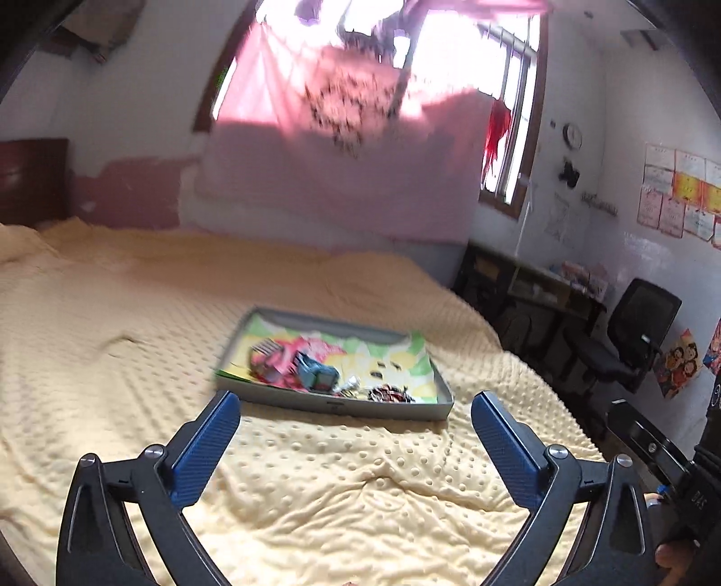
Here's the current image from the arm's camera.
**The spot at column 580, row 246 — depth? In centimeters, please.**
152.2

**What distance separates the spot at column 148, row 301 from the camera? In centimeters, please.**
46.9

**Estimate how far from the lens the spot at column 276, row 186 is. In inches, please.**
42.9

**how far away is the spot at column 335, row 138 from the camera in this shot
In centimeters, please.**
105.5

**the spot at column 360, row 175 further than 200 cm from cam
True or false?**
False.

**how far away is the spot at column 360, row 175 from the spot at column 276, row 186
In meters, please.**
0.375

